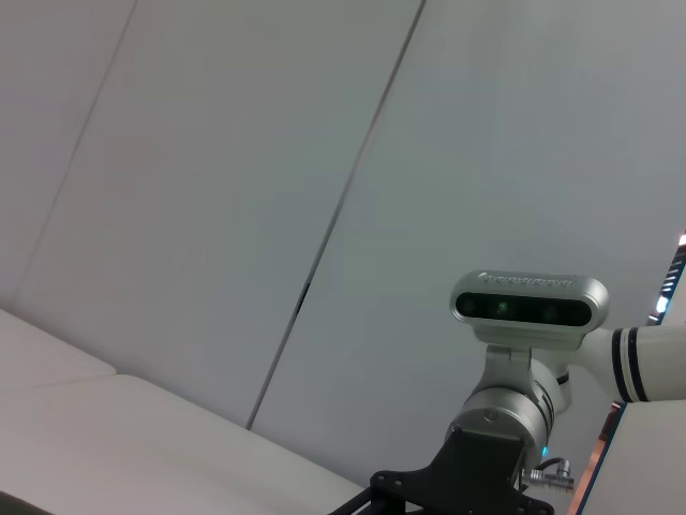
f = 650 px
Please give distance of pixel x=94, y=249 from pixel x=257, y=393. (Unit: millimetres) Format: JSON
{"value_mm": 305}
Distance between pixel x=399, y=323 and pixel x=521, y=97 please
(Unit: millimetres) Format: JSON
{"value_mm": 313}
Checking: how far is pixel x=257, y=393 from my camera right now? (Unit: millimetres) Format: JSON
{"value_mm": 849}
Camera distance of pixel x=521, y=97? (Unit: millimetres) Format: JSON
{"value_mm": 796}
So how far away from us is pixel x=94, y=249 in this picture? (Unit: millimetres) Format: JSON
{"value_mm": 909}
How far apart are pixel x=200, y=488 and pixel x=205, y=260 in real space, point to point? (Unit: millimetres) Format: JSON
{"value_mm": 341}
